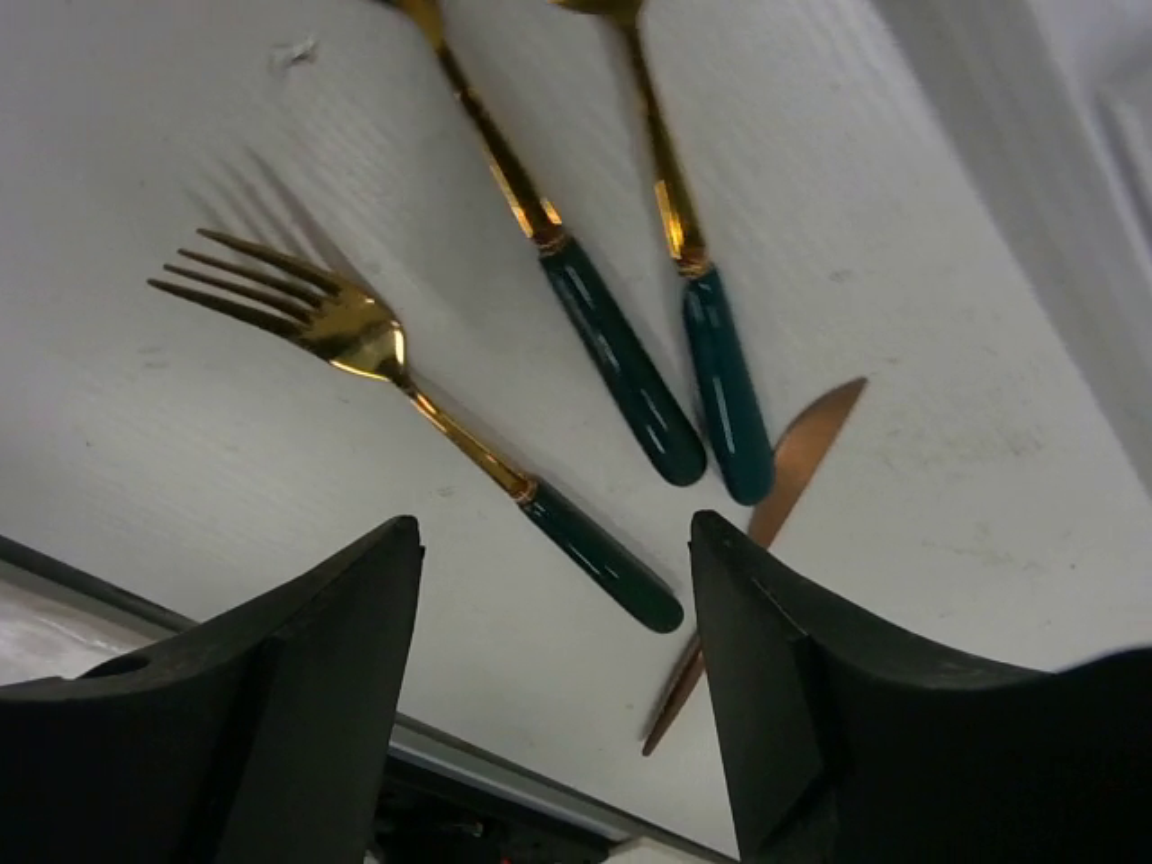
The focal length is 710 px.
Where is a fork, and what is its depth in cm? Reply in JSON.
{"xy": [321, 310], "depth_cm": 17.3}
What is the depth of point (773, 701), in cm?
8.9
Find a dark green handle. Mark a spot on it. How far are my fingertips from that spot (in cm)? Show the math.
Where the fingertips would meet: at (554, 529), depth ≈ 14.9 cm
Dark green handle: at (618, 571), depth ≈ 23.6 cm
Forward = object depth − fingertip depth = 23.6 − 14.9 = 8.7 cm
Right of the fingertips ≈ 1.8 cm
Down from the fingertips ≈ 2.5 cm
Total distance = √(forward² + right² + down²) = √(8.7² + 1.8² + 2.5²) = 9.2 cm
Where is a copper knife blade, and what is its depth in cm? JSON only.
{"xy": [810, 436], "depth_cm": 20.8}
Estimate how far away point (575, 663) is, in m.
0.286
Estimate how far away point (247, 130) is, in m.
0.146
